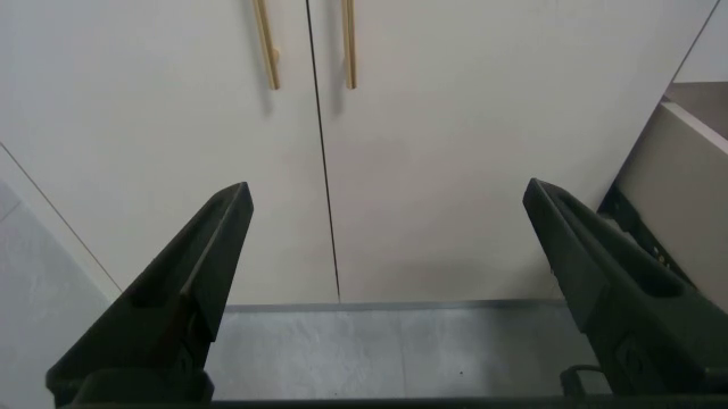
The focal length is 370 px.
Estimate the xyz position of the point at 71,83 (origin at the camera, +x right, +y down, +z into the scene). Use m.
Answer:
(-0.309, -0.133, 0.390)

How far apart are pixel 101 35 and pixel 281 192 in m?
0.251

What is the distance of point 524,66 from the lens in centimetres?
39.3

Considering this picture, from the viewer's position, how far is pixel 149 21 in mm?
351

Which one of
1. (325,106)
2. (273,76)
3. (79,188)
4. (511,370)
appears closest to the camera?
(273,76)

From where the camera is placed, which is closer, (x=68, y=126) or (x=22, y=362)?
(x=68, y=126)

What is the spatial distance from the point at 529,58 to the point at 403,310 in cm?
57.9

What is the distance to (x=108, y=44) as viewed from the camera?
0.364m

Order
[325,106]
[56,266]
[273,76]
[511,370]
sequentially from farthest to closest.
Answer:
[511,370], [56,266], [325,106], [273,76]

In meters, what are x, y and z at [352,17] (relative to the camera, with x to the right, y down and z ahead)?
(-0.009, -0.170, 0.328)

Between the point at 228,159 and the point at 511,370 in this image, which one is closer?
the point at 228,159

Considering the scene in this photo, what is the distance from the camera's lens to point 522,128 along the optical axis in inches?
17.54

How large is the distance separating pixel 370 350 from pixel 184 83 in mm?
591

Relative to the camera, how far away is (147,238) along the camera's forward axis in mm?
554

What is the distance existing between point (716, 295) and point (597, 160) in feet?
0.634

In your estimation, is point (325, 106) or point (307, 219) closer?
point (325, 106)

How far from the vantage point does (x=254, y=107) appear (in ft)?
1.363

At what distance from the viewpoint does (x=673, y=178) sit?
434mm

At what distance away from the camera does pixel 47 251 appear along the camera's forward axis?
0.545 m

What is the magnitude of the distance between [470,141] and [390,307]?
46.7cm

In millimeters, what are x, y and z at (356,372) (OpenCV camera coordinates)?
(-12, 320, 726)

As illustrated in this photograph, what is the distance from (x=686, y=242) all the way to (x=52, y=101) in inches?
28.68

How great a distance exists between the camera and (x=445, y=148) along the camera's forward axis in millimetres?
461
